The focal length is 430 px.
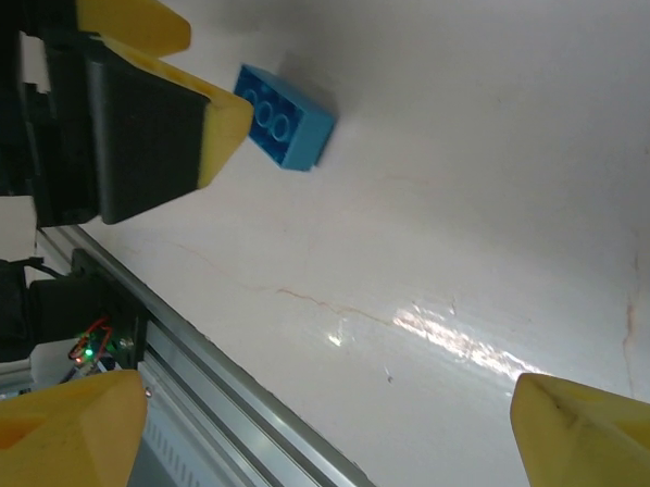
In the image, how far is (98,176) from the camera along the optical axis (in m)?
0.144

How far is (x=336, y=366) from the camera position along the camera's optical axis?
0.222 metres

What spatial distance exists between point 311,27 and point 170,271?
0.727 ft

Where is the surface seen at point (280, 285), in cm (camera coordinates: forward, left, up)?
(25.2, 2.6, -2.5)

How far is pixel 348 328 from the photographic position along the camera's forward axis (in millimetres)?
215

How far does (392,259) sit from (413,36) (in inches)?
3.86

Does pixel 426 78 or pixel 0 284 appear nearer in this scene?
pixel 426 78

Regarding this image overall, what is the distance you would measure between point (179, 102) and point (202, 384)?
0.241 meters

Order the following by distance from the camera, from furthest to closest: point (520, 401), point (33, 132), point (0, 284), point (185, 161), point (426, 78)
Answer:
point (0, 284), point (426, 78), point (185, 161), point (33, 132), point (520, 401)

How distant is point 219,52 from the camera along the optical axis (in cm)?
29.1

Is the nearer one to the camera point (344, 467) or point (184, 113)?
point (184, 113)

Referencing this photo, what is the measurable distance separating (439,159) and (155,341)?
306 mm

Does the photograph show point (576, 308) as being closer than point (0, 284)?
Yes

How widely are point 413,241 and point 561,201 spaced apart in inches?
2.40

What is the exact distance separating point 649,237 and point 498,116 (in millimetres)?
64

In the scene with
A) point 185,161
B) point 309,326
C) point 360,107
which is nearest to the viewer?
point 185,161

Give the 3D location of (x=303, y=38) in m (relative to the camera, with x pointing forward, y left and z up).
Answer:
(0.232, 0.012, 0.112)

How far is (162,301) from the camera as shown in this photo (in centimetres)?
36.7

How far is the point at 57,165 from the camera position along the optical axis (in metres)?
0.141

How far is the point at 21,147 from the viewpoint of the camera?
0.146m

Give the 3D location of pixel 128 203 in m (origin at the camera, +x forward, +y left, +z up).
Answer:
(0.151, 0.070, 0.014)

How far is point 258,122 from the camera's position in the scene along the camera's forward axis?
0.226 metres

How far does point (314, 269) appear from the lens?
23.1cm
